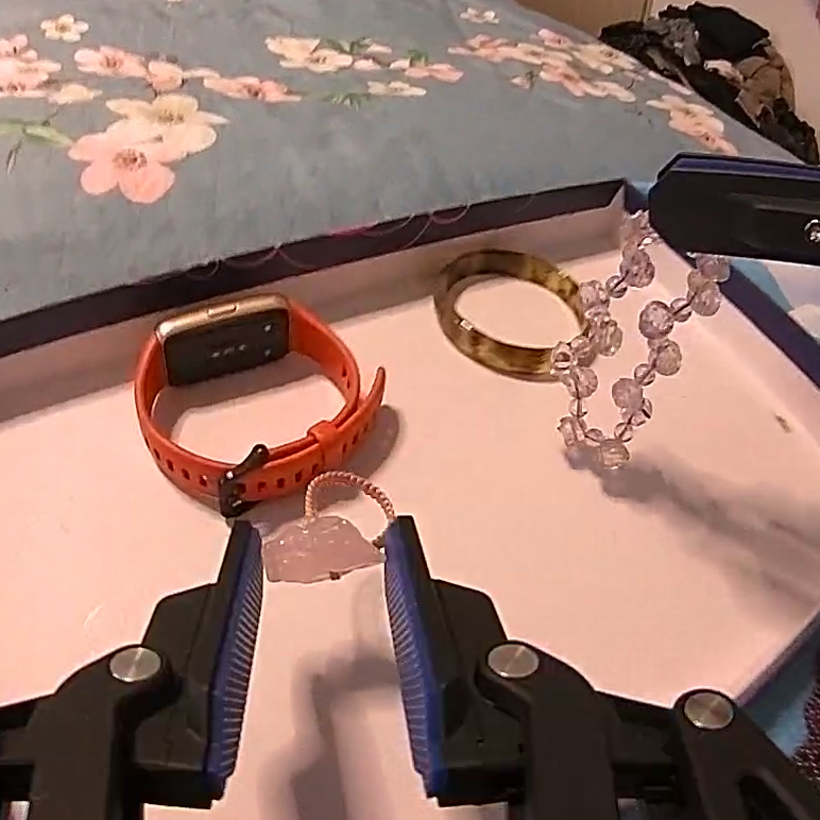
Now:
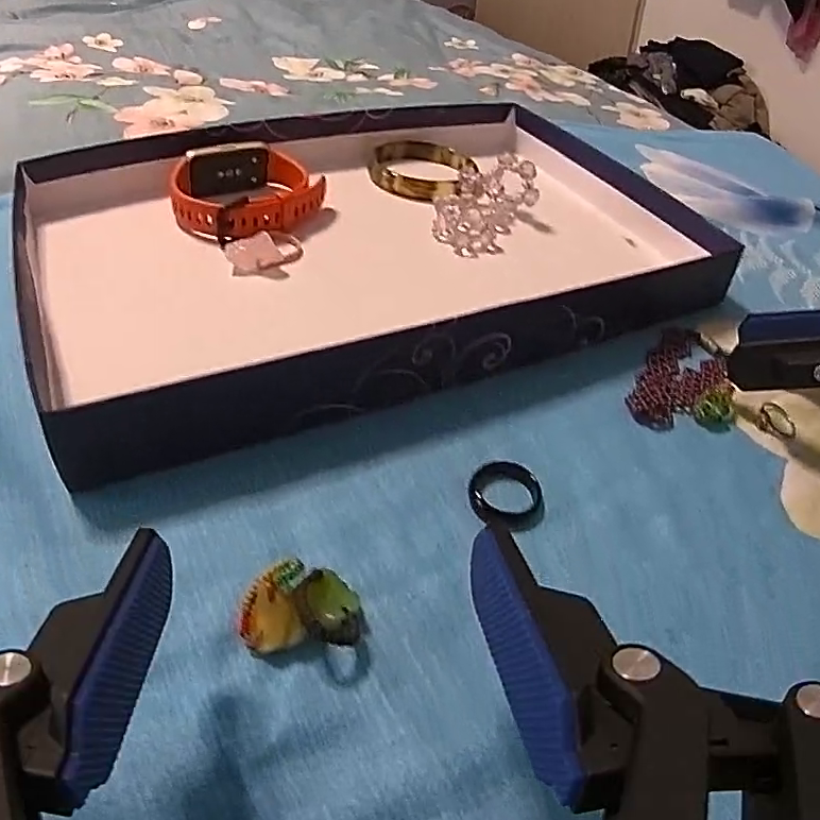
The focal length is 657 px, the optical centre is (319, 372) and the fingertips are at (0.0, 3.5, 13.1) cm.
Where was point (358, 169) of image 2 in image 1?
[420, 304]
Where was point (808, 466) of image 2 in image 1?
out of view
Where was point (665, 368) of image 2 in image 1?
out of view
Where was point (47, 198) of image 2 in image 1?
out of view
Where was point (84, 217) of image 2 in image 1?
[15, 425]
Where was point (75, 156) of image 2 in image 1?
out of view
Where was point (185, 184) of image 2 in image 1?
[159, 380]
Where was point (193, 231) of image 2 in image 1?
[182, 484]
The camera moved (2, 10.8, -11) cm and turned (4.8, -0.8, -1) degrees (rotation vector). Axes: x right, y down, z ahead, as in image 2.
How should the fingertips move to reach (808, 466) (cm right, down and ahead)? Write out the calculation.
Same point in image 1: out of view, so can't triangulate
Depth ≈ 19.6 cm
Right of the camera ≈ 18.6 cm
Down from the camera ≈ 3.6 cm
Offset = (right, down, depth) − fingertips = (18.6, 3.6, 19.6) − (0.0, 3.5, 13.1) = (18.6, 0.1, 6.5) cm
Is that point where the fingertips would close? no
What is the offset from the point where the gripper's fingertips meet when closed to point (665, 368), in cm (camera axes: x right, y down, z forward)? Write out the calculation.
Same point in image 1: out of view, so can't triangulate
Depth ≈ 23.4 cm
Right of the camera ≈ 13.7 cm
Down from the camera ≈ -0.2 cm
Offset = (right, down, depth) − fingertips = (13.7, -0.2, 23.4) − (0.0, 3.5, 13.1) = (13.7, -3.7, 10.3) cm
Is that point where the fingertips would close? no
